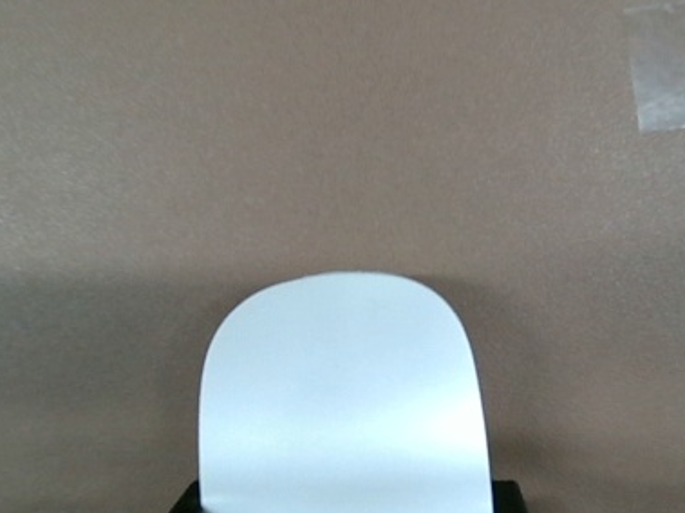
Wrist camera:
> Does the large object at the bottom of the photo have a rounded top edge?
Yes, its top edge is rounded.
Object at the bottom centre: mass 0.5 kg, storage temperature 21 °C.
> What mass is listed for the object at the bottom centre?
The listed mass is 0.5 kg.
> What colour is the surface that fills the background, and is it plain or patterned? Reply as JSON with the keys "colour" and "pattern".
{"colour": "brown", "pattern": "plain"}
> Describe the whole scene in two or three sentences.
A smooth, pale white shape with a rounded top rises from the bottom edge, with small black parts showing on either side of its base. Behind it is a plain brown surface with soft shadows, and a translucent whitish patch sits in the upper right corner.
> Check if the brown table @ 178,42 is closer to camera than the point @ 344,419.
no
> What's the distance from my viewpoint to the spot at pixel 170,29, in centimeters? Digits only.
16.9
